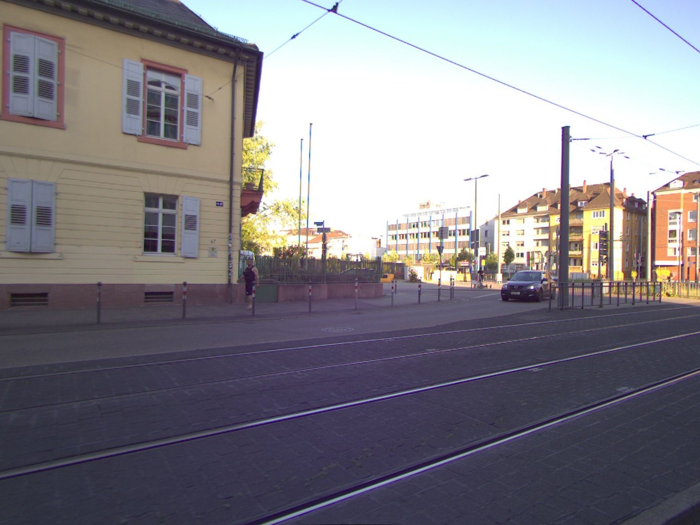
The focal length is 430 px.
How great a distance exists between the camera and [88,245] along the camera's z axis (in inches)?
533

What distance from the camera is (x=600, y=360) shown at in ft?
21.9

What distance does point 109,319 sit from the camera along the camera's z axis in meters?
11.0

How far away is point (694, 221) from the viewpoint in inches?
3088

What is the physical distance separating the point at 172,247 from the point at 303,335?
1146cm

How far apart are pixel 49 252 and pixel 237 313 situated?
5950 mm

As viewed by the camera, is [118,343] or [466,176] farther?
[466,176]

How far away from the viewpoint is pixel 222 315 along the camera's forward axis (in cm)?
1233

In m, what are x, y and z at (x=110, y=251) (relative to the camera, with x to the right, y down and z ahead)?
(-7.66, -0.34, 13.83)

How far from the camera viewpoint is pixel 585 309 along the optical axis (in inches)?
580

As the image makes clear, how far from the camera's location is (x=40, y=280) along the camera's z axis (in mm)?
12879

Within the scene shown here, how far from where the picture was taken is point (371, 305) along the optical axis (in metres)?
15.8

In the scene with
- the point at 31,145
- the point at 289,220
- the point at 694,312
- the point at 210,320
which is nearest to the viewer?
the point at 210,320

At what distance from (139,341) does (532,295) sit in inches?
682

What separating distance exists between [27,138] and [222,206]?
5.82 metres

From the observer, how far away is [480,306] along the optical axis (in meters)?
16.4

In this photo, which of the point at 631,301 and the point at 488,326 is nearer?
the point at 488,326

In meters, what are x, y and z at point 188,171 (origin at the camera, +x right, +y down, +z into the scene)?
(-5.58, -3.04, 14.99)

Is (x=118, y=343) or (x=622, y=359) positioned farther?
(x=118, y=343)

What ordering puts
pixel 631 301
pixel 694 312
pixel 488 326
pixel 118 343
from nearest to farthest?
pixel 118 343
pixel 488 326
pixel 694 312
pixel 631 301

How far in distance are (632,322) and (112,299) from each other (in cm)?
1525

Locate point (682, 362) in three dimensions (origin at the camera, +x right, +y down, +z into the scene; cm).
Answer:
(524, 151, 673)

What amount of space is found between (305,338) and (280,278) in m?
11.3
